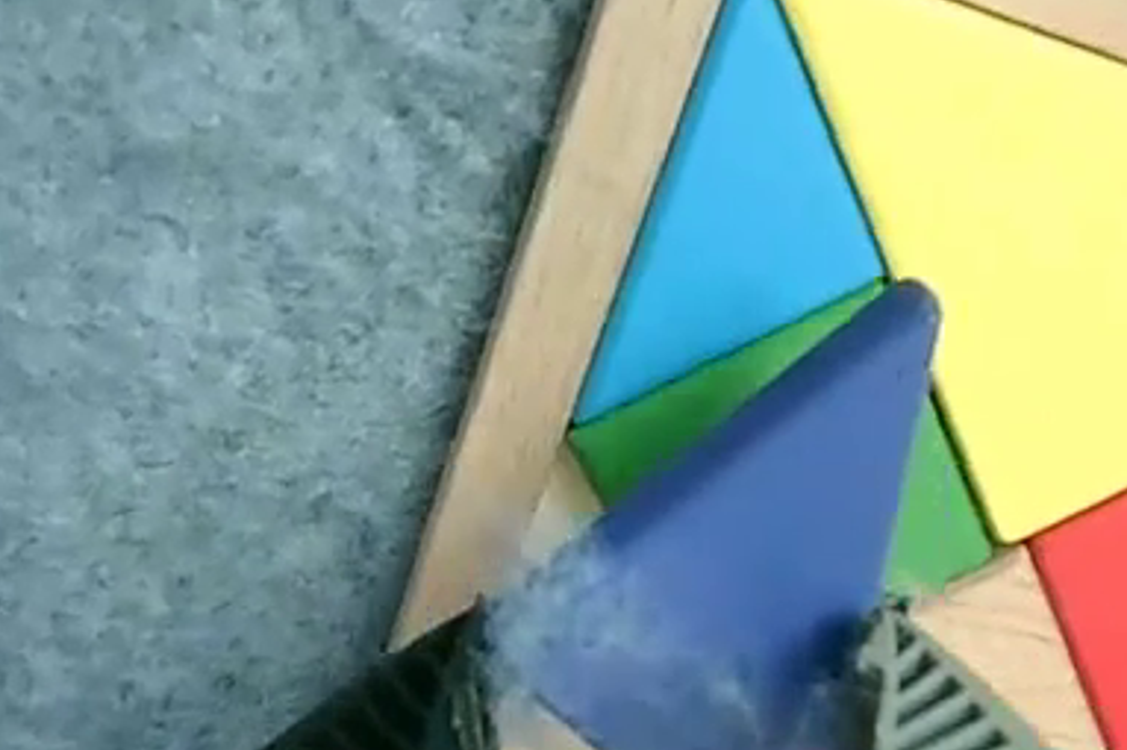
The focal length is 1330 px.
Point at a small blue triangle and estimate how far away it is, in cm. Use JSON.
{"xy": [754, 230], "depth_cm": 13.1}
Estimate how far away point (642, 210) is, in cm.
13.0
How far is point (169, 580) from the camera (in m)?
0.150
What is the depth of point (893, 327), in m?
0.117
